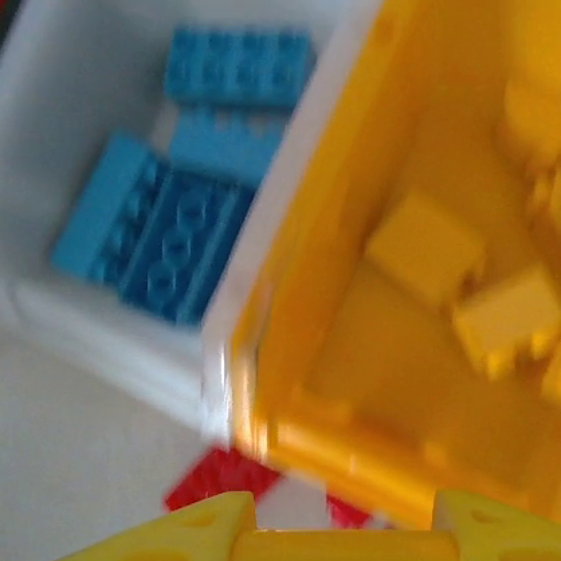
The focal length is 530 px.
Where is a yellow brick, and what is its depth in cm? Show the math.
Position in the image: (423, 247)
Edge pixels: (388, 218), (467, 282)
Size in the image = √((467 - 388)² + (282 - 218)²) = 102 px
Actual size ≈ 4.0 cm
Distance from the camera = focal length × actual size / size in the image = 530 × 4.0 / 102 = 20.8 cm
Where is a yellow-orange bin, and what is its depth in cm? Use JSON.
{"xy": [526, 116], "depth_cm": 19.7}
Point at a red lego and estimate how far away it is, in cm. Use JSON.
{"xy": [223, 471], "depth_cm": 22.9}
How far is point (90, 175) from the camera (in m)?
0.225
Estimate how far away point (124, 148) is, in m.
0.220
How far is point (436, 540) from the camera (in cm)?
7.1
